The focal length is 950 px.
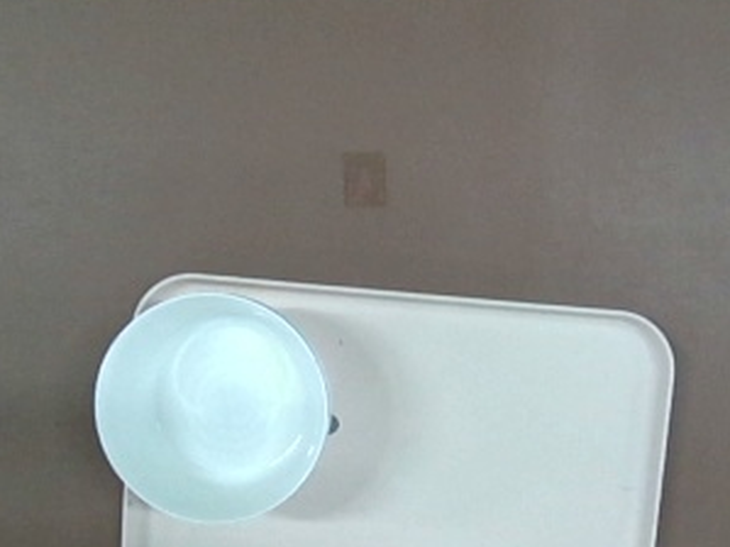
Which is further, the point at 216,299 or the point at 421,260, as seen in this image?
the point at 421,260

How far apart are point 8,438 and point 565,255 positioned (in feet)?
1.108

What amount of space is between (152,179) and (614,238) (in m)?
0.263

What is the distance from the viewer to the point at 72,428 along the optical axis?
55.9cm

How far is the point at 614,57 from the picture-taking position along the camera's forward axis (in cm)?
54.1

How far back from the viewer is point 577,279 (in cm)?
54.0

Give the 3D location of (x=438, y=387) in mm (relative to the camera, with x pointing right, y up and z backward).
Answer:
(43, -66, -542)

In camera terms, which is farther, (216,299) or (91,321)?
(91,321)

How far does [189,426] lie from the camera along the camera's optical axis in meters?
0.532

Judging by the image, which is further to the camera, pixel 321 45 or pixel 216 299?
pixel 321 45

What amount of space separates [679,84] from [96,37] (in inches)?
12.87

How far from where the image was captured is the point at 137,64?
561 millimetres

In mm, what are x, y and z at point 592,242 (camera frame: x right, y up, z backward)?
(131, 17, -540)

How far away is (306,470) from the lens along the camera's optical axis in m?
0.496

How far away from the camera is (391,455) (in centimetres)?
54.3

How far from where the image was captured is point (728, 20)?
1.763ft

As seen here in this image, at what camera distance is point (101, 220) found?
0.561m

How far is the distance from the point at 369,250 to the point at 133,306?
0.139 m

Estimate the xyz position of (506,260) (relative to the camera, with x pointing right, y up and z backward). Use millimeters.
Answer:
(82, 7, -543)

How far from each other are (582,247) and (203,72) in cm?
23.4

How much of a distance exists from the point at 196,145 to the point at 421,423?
201 mm
